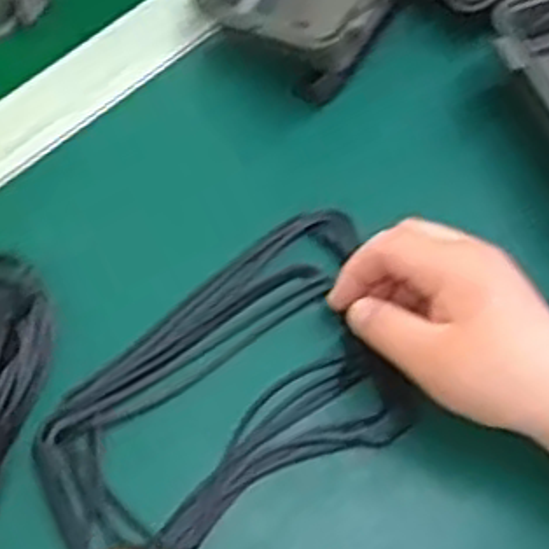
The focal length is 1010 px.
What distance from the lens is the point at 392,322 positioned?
46.3cm

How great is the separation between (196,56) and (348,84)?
86 millimetres

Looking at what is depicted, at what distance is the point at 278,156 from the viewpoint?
59.0 centimetres

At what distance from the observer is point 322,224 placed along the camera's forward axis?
0.534 m

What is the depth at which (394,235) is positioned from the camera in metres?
0.482

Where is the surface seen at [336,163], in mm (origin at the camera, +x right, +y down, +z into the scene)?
(35, -62, 592)

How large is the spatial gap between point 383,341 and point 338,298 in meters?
0.040

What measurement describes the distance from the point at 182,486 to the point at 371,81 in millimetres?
254

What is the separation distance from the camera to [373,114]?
586mm

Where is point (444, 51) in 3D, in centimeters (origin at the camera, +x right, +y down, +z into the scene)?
(9.3, -12.0, 57.9)

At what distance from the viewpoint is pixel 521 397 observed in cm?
43.6

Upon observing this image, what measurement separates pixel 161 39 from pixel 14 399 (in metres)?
0.219

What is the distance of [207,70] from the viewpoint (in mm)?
577

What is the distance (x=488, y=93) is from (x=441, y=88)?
2.6 cm

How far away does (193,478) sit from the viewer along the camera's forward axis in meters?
0.469

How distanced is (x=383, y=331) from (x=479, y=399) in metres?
0.054

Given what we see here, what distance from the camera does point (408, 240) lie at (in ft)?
1.558

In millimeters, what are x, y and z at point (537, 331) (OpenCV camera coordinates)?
(112, 25, 438)
